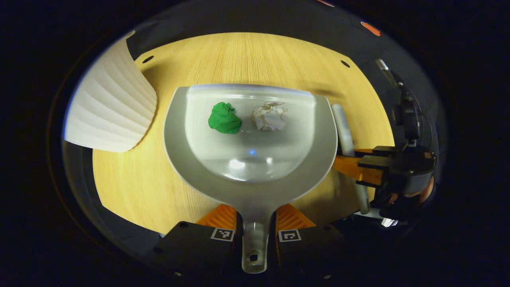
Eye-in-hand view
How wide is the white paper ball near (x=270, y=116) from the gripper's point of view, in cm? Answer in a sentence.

From the image, the width of the white paper ball near (x=270, y=116) is estimated at 4.5cm.

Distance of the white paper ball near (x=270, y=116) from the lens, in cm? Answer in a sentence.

The range from the camera to the white paper ball near (x=270, y=116) is 16.6cm.

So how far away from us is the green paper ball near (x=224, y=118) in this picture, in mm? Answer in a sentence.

Seen from the camera, the green paper ball near (x=224, y=118) lies at a depth of 157mm.

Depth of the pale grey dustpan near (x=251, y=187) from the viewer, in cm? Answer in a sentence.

Along the camera's viewing axis, the pale grey dustpan near (x=251, y=187) is 14.6cm out.

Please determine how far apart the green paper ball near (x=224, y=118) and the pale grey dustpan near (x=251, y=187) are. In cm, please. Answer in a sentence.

The distance from the green paper ball near (x=224, y=118) to the pale grey dustpan near (x=251, y=187) is 10.3cm.

